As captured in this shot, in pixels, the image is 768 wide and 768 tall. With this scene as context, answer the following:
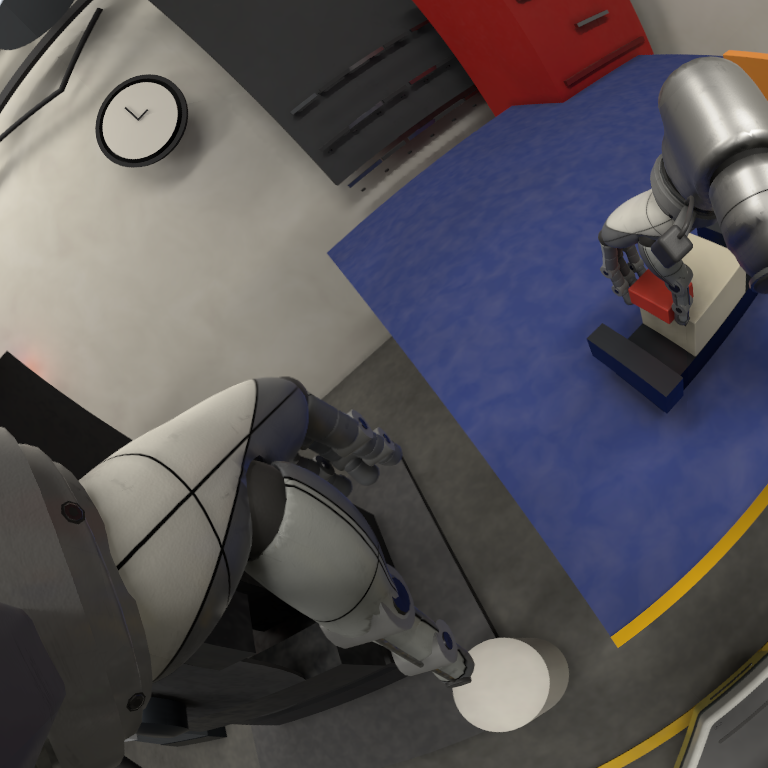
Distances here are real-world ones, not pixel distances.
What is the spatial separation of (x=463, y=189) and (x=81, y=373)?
2257 millimetres

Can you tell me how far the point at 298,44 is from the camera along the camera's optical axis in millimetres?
1204

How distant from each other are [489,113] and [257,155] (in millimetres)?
1313

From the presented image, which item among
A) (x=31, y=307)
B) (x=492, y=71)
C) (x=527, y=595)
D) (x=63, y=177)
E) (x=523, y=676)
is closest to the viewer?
(x=523, y=676)

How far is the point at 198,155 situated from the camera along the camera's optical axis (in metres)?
1.493

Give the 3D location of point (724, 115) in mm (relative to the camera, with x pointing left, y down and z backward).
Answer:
(-179, -141, -110)

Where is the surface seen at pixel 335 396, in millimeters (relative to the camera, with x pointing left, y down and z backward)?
(303, 78, -2403)

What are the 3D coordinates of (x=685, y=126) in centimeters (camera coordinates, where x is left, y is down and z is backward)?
(-17.3, -14.8, -13.8)

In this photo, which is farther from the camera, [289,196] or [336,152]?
[289,196]

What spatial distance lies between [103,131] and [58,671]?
1974 millimetres

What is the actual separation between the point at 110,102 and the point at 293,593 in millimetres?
2027

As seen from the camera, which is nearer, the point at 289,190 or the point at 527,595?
the point at 527,595

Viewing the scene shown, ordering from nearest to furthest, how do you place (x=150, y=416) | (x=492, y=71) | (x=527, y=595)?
(x=527, y=595) < (x=492, y=71) < (x=150, y=416)

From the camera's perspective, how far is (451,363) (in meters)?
0.658

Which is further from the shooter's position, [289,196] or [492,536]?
[289,196]

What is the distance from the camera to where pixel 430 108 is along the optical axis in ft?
5.050

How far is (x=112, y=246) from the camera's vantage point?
1560 mm

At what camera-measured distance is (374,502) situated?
1664mm

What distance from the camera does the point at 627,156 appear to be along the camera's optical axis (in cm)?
66.3

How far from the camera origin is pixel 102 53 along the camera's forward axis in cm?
99.9

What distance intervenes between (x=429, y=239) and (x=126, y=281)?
1.653 m

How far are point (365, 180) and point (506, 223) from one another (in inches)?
51.35

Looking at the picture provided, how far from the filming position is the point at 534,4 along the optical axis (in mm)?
786
